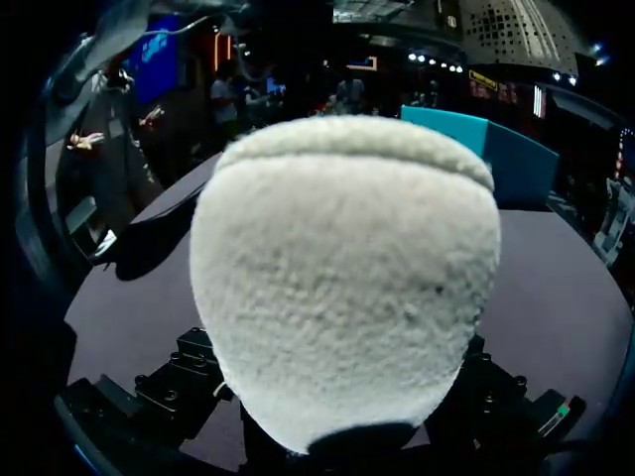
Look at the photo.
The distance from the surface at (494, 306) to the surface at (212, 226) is 0.20 m.
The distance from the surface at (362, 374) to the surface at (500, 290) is 0.18 m.
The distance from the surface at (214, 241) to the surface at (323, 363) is 0.04 m.
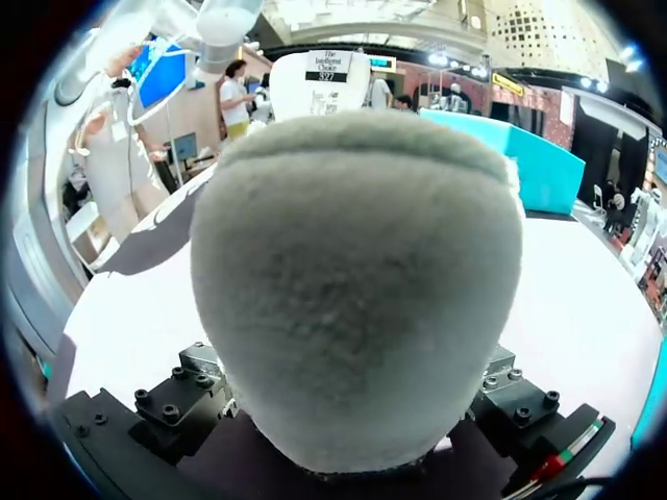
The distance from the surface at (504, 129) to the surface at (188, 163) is 3.14 m.
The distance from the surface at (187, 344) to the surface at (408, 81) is 5.92 m.
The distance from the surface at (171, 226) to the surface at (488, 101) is 5.93 m.
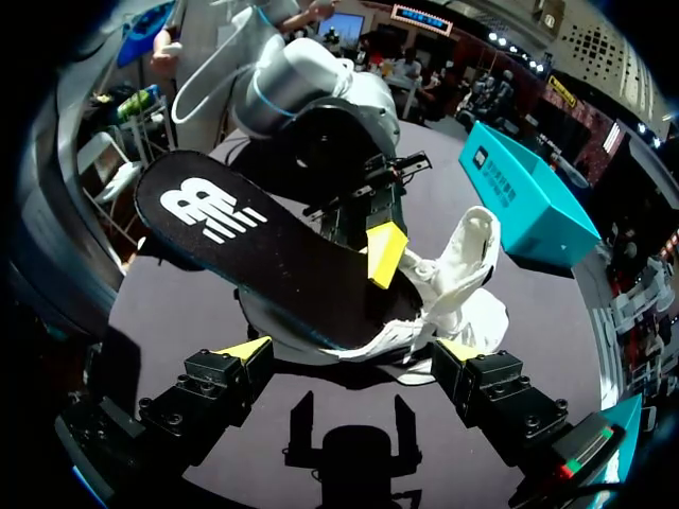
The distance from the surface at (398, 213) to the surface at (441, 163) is 0.47 m.
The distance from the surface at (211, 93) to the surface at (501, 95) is 4.32 m.
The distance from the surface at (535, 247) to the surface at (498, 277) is 0.13 m.
